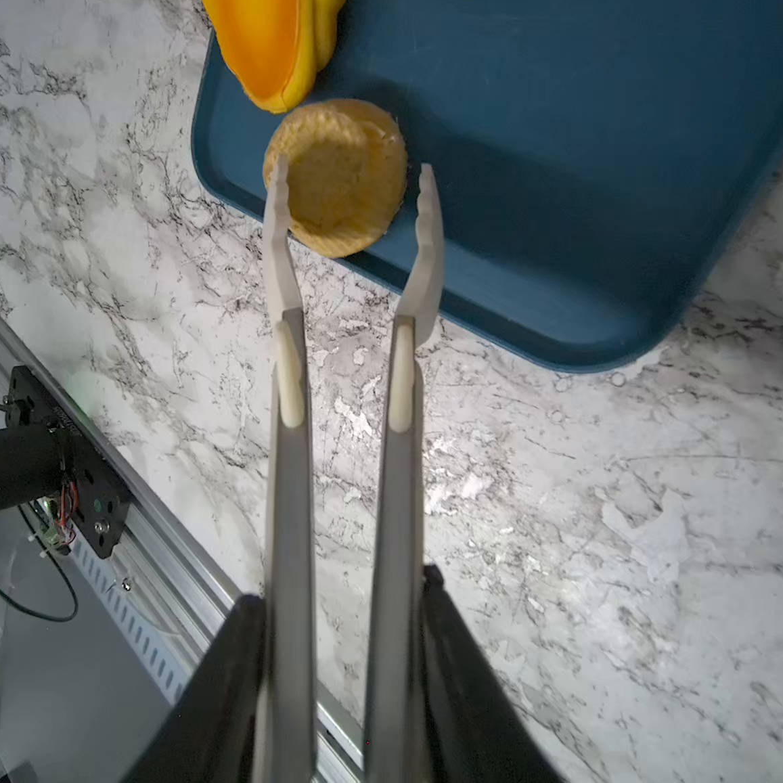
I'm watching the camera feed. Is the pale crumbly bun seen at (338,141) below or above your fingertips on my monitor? above
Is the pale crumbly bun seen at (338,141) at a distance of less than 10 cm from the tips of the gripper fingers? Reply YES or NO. NO
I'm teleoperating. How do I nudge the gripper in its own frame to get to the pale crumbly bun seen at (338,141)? left by 0.2 cm / up by 8.1 cm / forward by 14.7 cm
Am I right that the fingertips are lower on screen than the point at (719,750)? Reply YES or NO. NO
